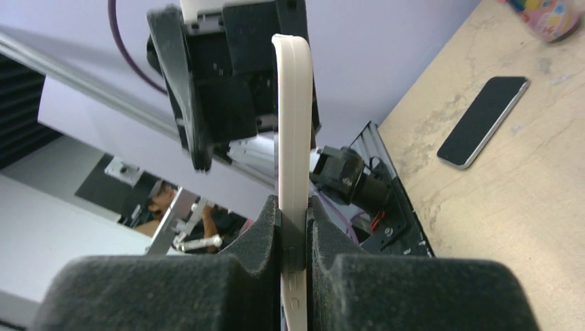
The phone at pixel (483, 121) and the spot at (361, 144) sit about 367 mm from each other.
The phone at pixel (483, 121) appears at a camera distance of 422 mm.
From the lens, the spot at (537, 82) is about 382 mm away.
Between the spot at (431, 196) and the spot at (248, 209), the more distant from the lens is the spot at (248, 209).
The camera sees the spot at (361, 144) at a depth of 776 mm.
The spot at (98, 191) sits 1109 mm from the camera.
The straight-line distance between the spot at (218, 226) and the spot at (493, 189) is 1566 mm.
